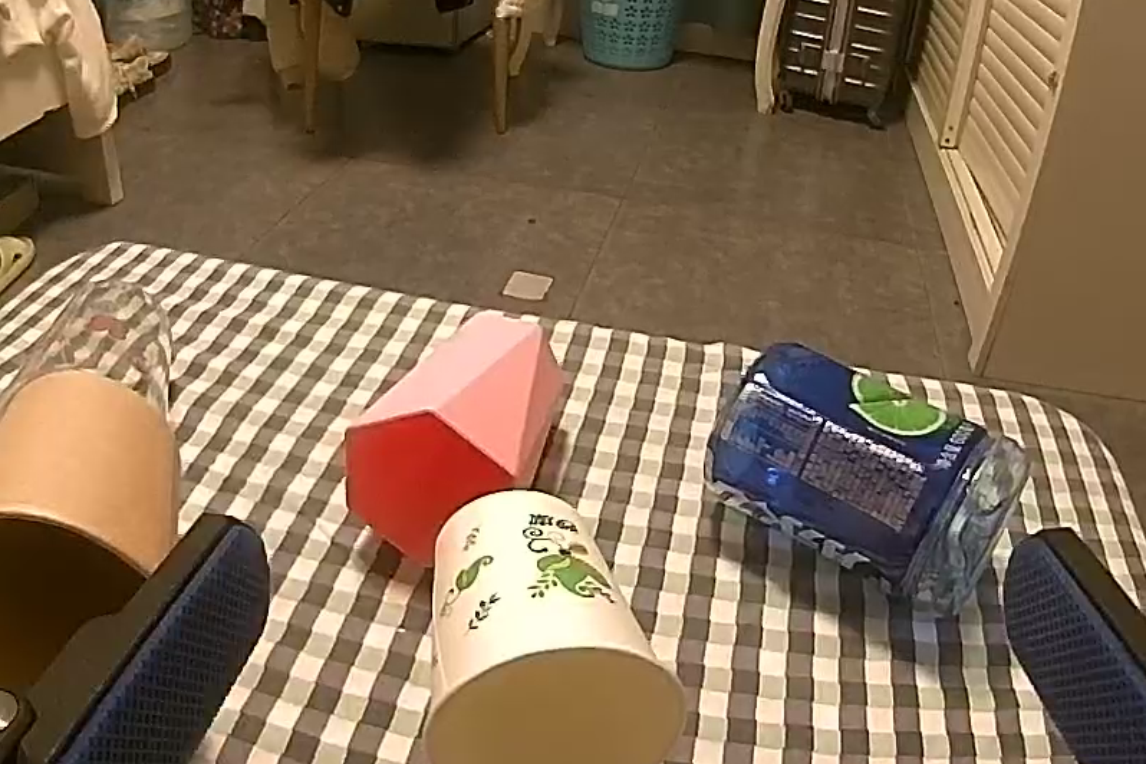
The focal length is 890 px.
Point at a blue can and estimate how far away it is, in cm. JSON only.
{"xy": [858, 464], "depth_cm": 29.2}
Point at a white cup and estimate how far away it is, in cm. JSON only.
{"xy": [542, 651], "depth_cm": 19.9}
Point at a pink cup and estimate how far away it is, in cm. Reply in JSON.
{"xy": [463, 443], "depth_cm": 27.7}
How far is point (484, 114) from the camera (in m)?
2.14
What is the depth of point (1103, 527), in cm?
34.5
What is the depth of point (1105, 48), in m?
1.06
